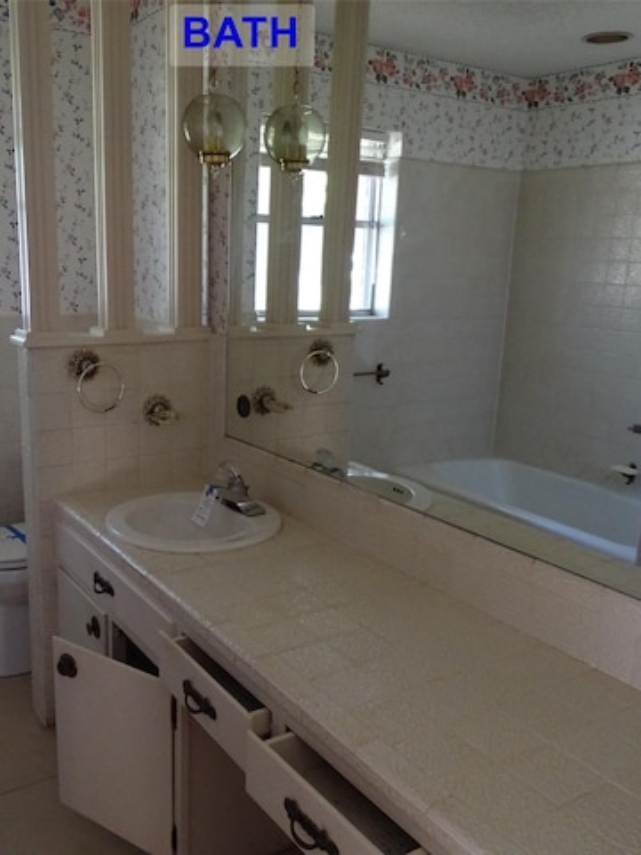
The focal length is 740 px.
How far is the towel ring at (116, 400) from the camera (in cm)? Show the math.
Opposite edges: (101, 360), (101, 414)
Physical size: about 16.1 cm
Apparent size = 414 - 360 = 54 px
Depth = focal length * physical size / apparent size = 740 * 16.1 / 54 = 220.6 cm
